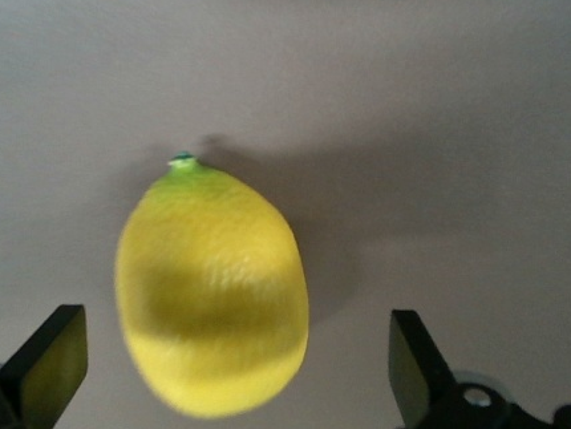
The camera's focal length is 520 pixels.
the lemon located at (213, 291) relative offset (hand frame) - 6 mm to the left, 20 mm up and 15 mm back
